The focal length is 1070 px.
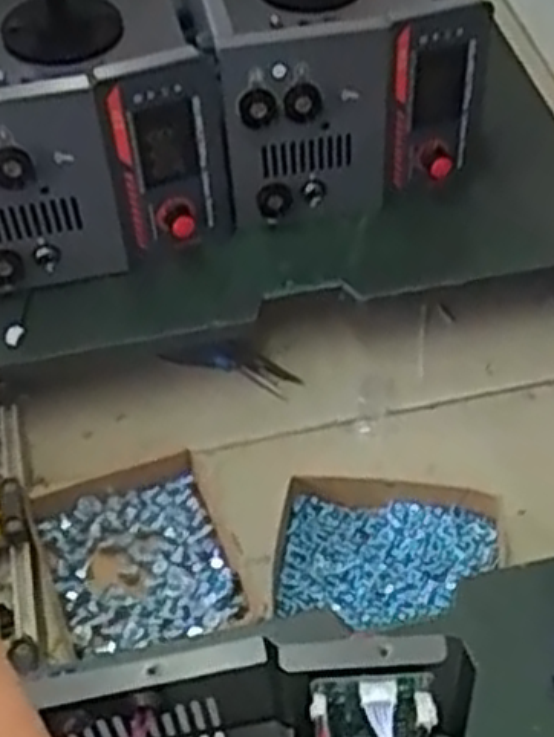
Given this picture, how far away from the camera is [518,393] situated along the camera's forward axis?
0.919 metres

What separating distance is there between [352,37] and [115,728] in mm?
548

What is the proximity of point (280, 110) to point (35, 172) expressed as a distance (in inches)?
7.61

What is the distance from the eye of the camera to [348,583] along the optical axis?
79.6 cm

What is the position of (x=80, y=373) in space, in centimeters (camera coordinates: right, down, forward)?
(-17.1, 0.6, 96.0)

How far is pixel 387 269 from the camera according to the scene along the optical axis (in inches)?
36.95

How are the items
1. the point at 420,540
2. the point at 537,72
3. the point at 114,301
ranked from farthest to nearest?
the point at 537,72, the point at 114,301, the point at 420,540

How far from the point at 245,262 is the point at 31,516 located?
0.278m

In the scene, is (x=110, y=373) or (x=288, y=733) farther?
(x=110, y=373)

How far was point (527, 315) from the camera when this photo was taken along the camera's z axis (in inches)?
38.32

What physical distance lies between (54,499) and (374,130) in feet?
1.301

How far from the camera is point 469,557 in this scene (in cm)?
79.8

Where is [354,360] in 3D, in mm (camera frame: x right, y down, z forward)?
(69, -7, 953)

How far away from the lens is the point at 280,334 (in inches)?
37.92

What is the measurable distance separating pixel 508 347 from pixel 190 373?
286 mm

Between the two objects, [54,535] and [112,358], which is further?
[112,358]

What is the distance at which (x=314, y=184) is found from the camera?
92.7 cm

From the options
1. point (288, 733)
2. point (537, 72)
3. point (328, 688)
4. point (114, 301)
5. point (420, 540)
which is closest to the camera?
point (328, 688)

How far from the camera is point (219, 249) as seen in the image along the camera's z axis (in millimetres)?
937

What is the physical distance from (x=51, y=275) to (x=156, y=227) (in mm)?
95

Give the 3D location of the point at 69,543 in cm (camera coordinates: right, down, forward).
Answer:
(-16.1, 13.7, 84.2)

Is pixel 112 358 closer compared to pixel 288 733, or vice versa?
pixel 288 733

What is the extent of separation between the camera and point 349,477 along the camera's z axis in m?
0.858
